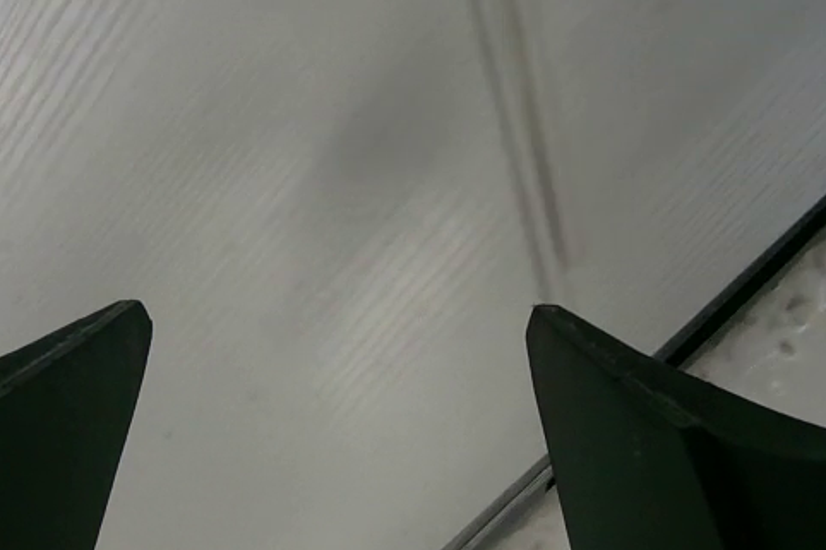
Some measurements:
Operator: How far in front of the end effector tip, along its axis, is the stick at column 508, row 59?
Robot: 94 millimeters
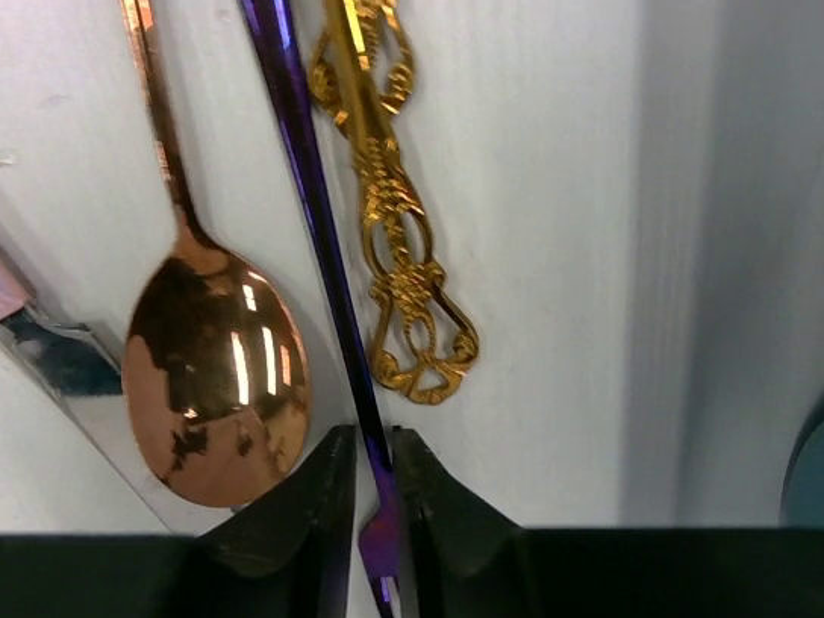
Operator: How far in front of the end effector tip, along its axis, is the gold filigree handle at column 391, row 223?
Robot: 19 millimeters
